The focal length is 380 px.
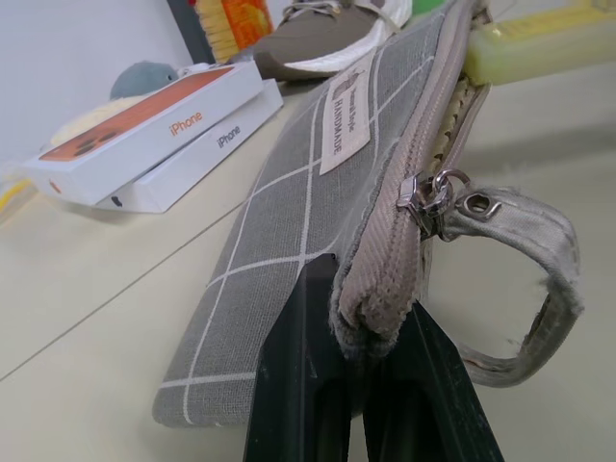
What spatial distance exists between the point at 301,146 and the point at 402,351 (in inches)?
4.36

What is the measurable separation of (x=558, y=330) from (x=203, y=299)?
0.362ft

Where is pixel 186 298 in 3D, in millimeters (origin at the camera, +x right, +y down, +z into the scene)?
(-58, 32, 181)

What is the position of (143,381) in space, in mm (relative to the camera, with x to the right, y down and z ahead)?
(-63, 57, 145)

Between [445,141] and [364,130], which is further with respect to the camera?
[364,130]

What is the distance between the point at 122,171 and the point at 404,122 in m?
0.210

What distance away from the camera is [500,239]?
5.8cm

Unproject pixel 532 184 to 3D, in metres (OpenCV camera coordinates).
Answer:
(0.102, -0.022, 0.171)

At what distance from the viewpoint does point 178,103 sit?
283 millimetres

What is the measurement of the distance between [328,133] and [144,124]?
0.568ft

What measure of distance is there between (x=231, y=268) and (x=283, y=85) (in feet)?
1.156

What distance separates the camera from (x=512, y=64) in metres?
0.125

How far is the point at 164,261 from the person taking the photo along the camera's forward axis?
0.216 metres

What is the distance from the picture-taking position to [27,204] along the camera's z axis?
37.8 cm

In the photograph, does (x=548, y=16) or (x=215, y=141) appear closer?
(x=548, y=16)

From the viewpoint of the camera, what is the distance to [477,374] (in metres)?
0.088

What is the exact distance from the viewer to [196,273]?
0.640ft

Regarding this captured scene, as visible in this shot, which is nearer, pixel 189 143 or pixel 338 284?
pixel 338 284

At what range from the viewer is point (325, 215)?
122mm

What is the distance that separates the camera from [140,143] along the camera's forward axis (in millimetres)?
259

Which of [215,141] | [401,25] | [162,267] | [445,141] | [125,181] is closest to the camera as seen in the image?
[445,141]

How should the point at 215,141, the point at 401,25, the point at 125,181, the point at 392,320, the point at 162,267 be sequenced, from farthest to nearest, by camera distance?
the point at 401,25
the point at 215,141
the point at 125,181
the point at 162,267
the point at 392,320
